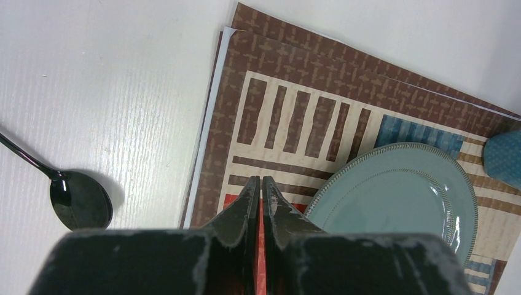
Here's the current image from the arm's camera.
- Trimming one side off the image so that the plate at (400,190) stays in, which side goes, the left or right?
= left
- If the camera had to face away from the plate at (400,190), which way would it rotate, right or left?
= left
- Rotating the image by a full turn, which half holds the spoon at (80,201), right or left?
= left
